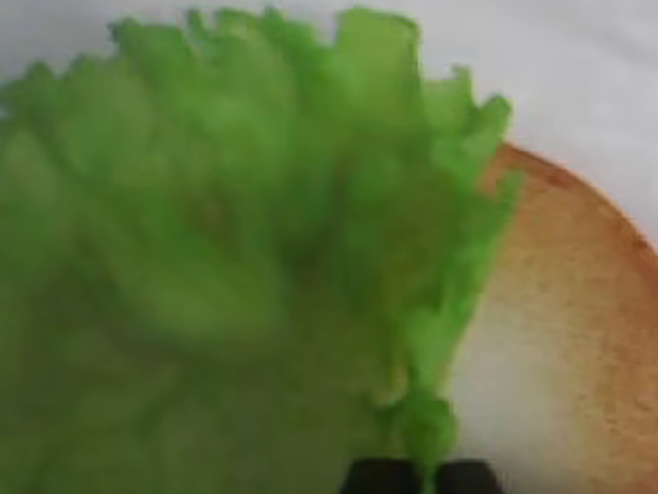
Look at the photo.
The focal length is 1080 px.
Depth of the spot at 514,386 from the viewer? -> Looks like 13.6 cm.
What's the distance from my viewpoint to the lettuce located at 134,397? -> Around 14.2 cm.
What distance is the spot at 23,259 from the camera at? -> Approximately 14.8 cm.
